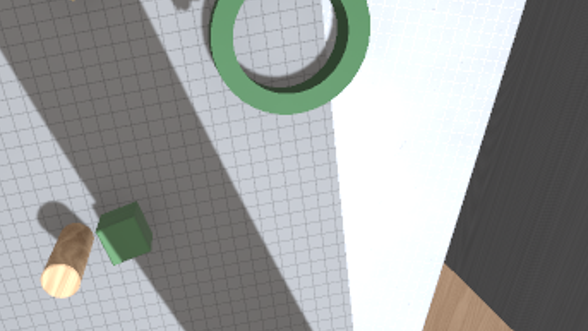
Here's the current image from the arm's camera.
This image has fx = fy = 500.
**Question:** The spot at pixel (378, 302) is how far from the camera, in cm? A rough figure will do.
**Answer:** 44 cm

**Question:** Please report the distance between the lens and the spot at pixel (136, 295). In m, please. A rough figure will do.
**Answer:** 0.39 m

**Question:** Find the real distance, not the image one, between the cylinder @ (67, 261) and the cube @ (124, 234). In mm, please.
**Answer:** 45 mm

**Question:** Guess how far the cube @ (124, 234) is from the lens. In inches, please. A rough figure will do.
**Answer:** 13 in

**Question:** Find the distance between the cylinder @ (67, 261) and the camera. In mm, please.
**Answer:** 305 mm

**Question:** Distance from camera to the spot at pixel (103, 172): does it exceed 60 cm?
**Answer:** nope

